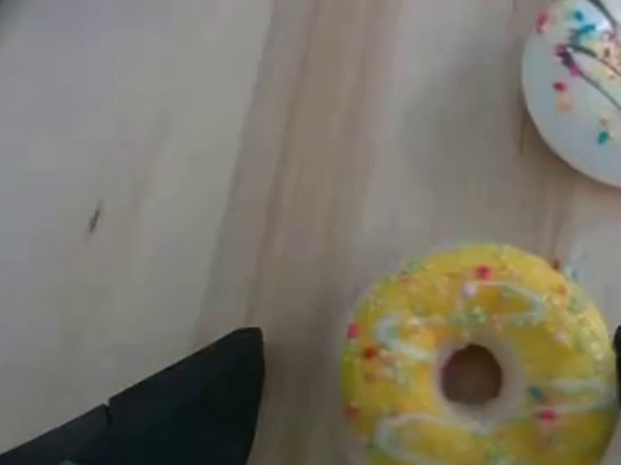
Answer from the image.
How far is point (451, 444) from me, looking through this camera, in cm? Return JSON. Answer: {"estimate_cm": 8.7}
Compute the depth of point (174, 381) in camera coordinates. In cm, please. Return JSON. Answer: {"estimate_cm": 8.3}
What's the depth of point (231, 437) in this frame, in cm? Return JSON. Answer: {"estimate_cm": 9.1}
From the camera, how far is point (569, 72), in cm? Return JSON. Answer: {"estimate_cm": 10.6}
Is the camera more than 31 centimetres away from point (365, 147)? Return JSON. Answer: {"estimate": false}
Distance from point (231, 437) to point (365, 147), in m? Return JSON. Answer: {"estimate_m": 0.066}
